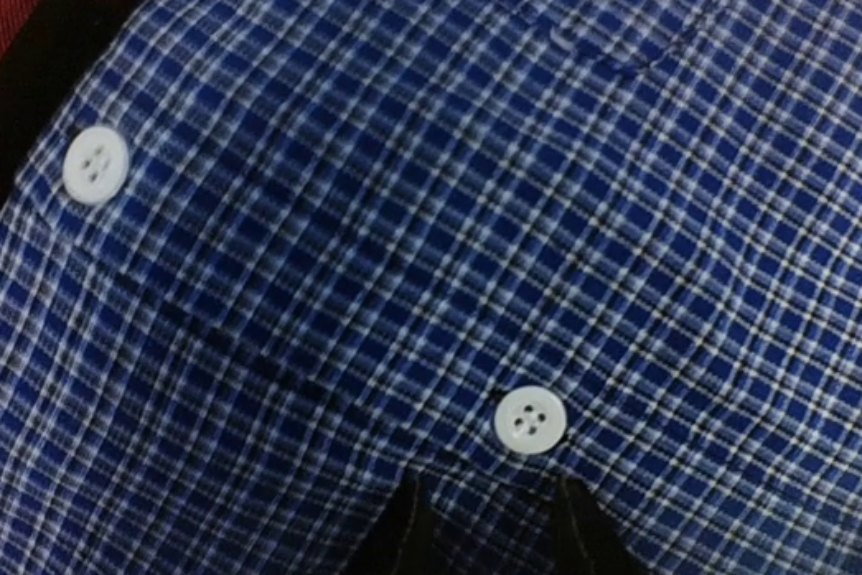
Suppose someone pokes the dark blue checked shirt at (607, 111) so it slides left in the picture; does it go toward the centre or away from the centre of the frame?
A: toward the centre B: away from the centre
A
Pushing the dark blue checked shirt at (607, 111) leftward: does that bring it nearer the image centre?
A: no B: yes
B
